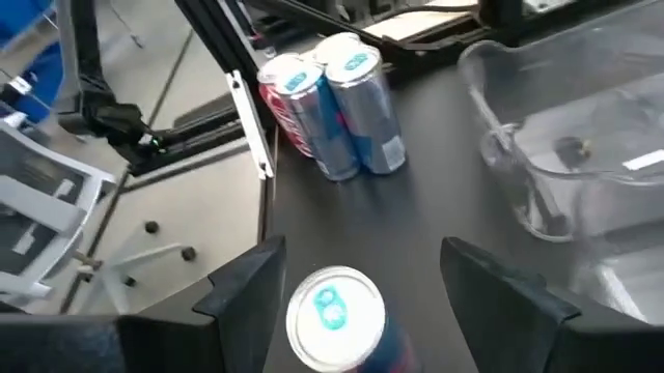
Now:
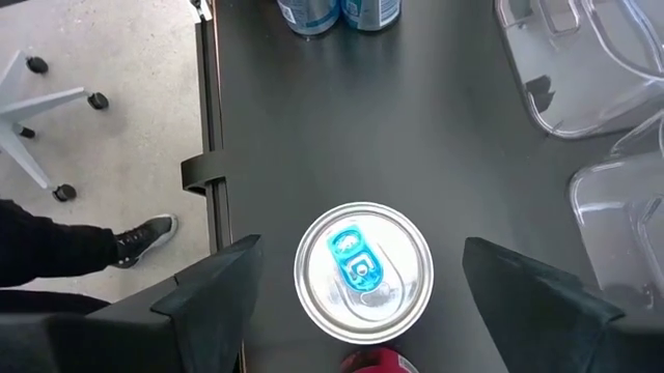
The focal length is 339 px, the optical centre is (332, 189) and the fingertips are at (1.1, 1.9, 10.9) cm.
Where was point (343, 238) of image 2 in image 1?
[324, 295]
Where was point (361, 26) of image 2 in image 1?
[376, 171]
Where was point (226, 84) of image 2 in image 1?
[279, 214]
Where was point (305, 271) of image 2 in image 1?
[296, 324]
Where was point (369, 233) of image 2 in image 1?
[341, 290]
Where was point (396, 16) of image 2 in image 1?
[403, 162]
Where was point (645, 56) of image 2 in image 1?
[559, 164]
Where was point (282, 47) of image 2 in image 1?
[321, 190]
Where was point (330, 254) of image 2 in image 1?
[314, 306]
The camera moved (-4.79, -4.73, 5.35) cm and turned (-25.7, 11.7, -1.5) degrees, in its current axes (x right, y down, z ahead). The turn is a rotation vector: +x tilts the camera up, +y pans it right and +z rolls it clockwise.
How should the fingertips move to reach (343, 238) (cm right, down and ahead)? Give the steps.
In image 1: (324, 295)
Lens distortion: small
Without the rotation = (324, 295) rotated by (25.7, -11.7, 1.5) degrees = (253, 138)
Disparity in y = 138 - 238 = -100 px
Pixels from centre = 138 - 189 = -51 px
Depth = (focal length · move down - pixels from centre · move ahead) / disparity = (339 · (-4.73) - (-51) · 5.35) / (-100) = (-1603.47 - (-272.85)) / (-100) = -1330.62 / (-100) = 13.3 cm
Right of the camera = (x - centre x) · depth / focal length = (343 - 332) · 13.3 / 339 = 0.4 cm
Down from the camera = (y - centre y) · depth / focal length = (238 - 189) · 13.3 / 339 = 1.9 cm
Offset = (right, down, depth) - fingertips = (0.4, 1.9, 13.3) - (1.1, 1.9, 10.9) = (-0.7, 0.0, 2.4) cm
Between the fingers? no
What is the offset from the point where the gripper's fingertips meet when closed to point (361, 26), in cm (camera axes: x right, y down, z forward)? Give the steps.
In image 1: (376, 171)
Lens distortion: small
Without the rotation = (376, 171) rotated by (25.7, -11.7, 1.5) degrees = (309, 4)
Disparity in x = 309 - 361 = -52 px
Pixels from centre = 309 - 332 = -23 px
Depth = (focal length · move right - pixels from centre · move ahead) / disparity = (339 · (-4.79) - (-23) · 5.35) / (-52) = (-1623.81 - (-123.05)) / (-52) = -1500.76 / (-52) = 28.9 cm
Right of the camera ≈ 2.5 cm
Down from the camera ≈ -14.0 cm
Offset = (right, down, depth) - fingertips = (2.5, -14.0, 28.9) - (1.1, 1.9, 10.9) = (1.4, -15.9, 18.0) cm
Between the fingers? no
